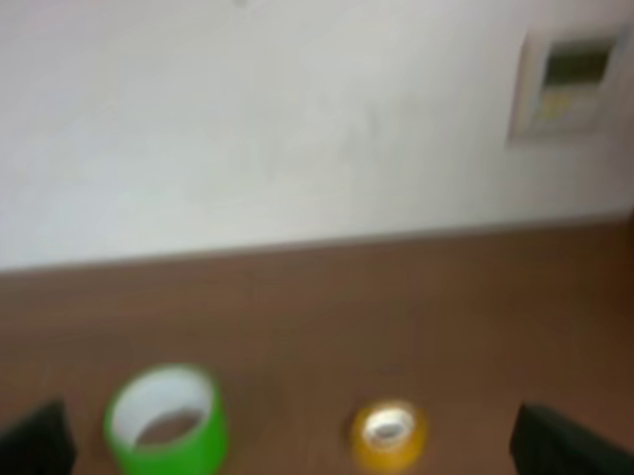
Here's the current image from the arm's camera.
[request] How far apart are the fingertips and the green tape roll at (x=168, y=468)? A rough figure will do. Say it as you would aloud.
[reply] Two hundred eighty-eight millimetres.
[request] need to line up on the yellow tape roll at (x=389, y=424), how much each way
A rough figure will do. Say it as you would aloud.
[reply] Right seventy-six millimetres; down two hundred fifteen millimetres.
[request] What's the remaining forward stroke to the yellow tape roll at (x=389, y=424)? A rough figure will do. Say it as you would aloud.
[reply] Two hundred fifteen millimetres.
